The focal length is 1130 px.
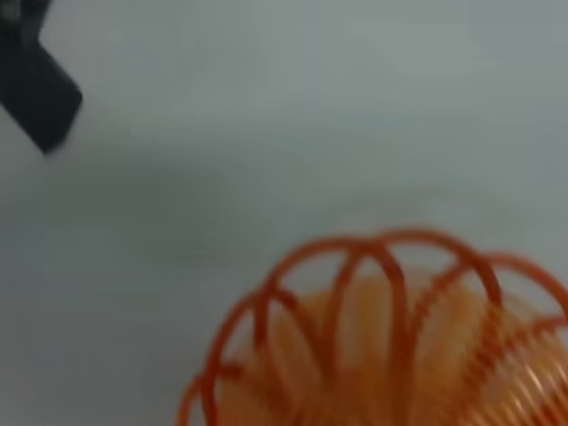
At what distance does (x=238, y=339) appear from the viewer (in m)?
0.308

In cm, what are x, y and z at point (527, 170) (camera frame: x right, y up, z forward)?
(7.9, 1.4, 36.6)

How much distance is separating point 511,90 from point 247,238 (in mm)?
106

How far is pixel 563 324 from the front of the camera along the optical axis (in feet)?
0.972

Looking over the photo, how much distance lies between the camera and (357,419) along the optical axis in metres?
0.311

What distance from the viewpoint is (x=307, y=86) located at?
1.248 ft

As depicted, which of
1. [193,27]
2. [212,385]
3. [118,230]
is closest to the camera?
[212,385]

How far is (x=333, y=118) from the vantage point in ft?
1.226

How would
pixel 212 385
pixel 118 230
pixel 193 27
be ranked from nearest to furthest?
pixel 212 385 → pixel 118 230 → pixel 193 27

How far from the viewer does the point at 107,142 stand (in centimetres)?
36.6

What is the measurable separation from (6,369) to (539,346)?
0.148m

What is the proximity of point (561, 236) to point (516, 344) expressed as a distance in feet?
0.208

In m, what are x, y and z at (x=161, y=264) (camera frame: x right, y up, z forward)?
(-0.037, -0.016, 0.343)

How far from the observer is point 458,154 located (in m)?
0.368

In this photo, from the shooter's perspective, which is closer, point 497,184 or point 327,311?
point 327,311

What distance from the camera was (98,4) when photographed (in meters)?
0.396

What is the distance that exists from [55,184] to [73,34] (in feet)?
0.200

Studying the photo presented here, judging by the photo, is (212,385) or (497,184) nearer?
(212,385)

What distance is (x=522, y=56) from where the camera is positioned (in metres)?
0.391

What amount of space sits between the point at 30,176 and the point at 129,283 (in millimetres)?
50

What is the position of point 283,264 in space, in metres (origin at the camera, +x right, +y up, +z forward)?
(0.000, -0.013, 0.294)

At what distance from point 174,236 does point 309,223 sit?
4.2 centimetres
